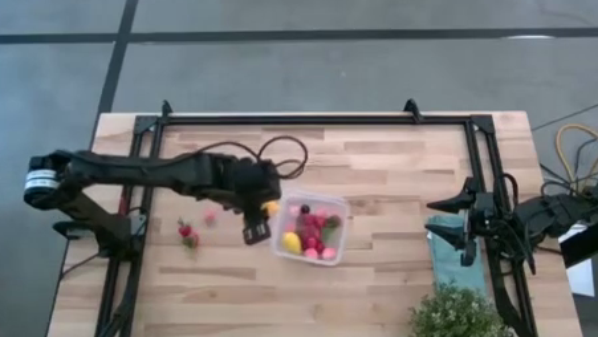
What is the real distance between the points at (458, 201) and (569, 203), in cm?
21.1
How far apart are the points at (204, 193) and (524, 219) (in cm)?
56.4
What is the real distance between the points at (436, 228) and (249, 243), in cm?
37.9
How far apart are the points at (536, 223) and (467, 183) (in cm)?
16.7
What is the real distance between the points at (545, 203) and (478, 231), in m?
0.134
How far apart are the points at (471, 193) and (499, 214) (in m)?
0.069
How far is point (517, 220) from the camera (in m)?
0.776
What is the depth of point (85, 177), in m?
0.660
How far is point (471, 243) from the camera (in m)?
0.801
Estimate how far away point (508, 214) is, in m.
0.833
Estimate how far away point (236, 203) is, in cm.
82.0
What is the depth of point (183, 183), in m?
0.705
